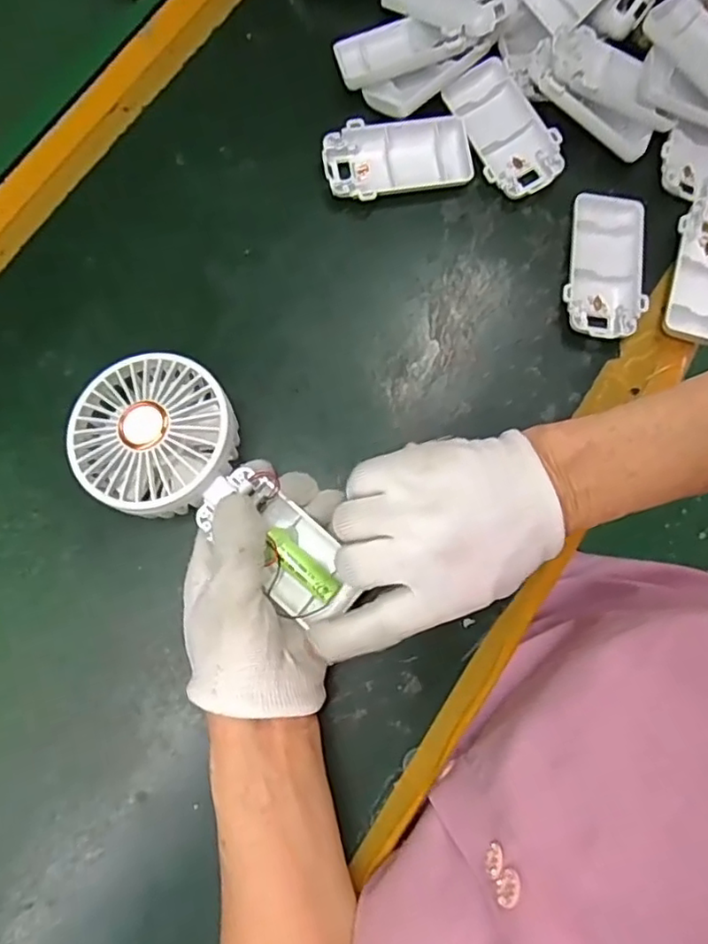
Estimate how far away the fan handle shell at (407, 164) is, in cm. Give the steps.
Endpoints: (322, 167), (468, 141)
Real size: about 9.8 cm
Size in the image = sqrt((468 - 322)^2 + (167 - 141)^2) = 148 px
Focal length: about 610 px
Depth = focal length * real size / size in the image = 610 * 9.8 / 148 = 40.4 cm
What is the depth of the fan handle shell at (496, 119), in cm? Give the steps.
Endpoints: (464, 74), (547, 186)
Real size: about 9.5 cm
Size in the image = sqrt((547 - 464)^2 + (186 - 74)^2) = 139 px
Depth = focal length * real size / size in the image = 610 * 9.5 / 139 = 41.7 cm
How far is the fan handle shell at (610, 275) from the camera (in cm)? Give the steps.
Endpoints: (617, 197), (600, 338)
Real size: about 9.2 cm
Size in the image = sqrt((617 - 600)^2 + (338 - 197)^2) = 142 px
Depth = focal length * real size / size in the image = 610 * 9.2 / 142 = 39.5 cm
